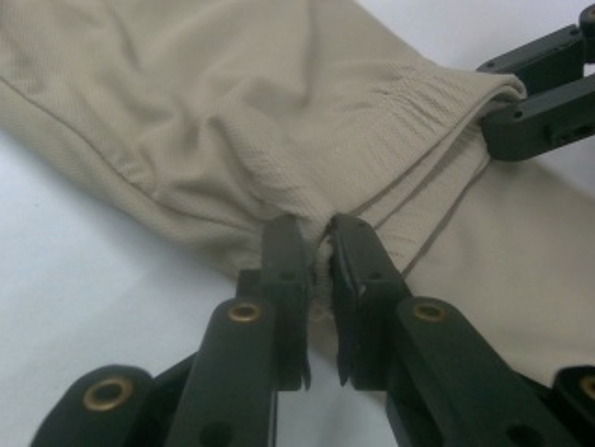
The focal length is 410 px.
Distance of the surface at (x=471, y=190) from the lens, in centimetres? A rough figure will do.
16 cm.
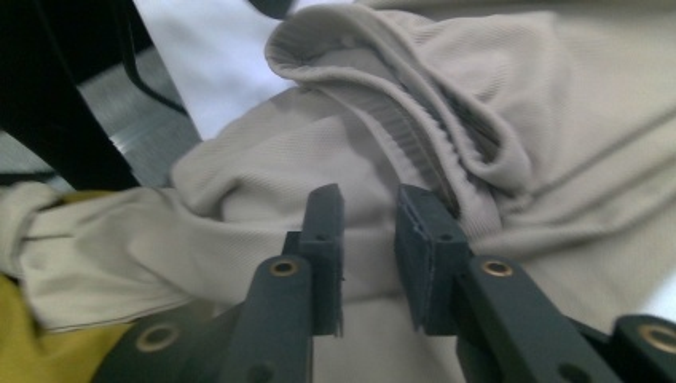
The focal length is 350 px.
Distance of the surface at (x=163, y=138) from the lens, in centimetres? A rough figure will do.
121 cm.
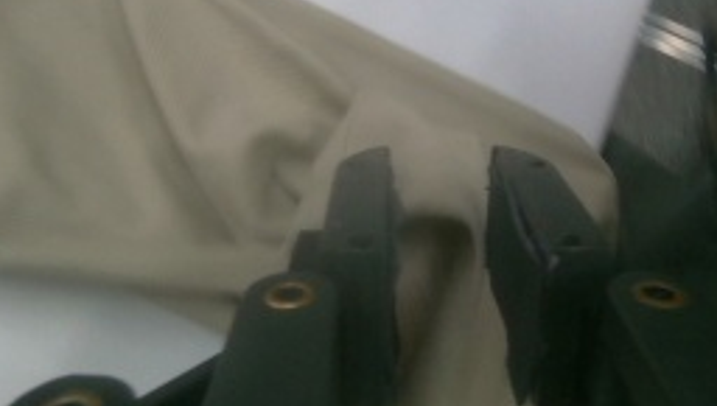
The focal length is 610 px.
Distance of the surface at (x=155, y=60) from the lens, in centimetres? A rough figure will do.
18 cm.
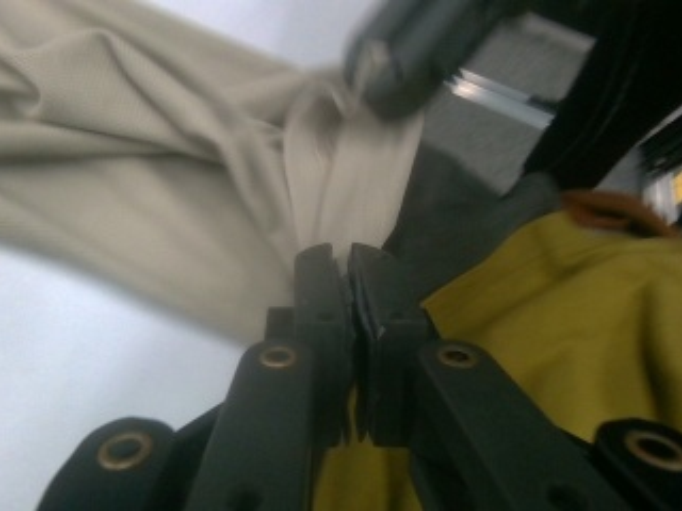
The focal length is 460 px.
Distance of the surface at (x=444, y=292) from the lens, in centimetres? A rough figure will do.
24 cm.
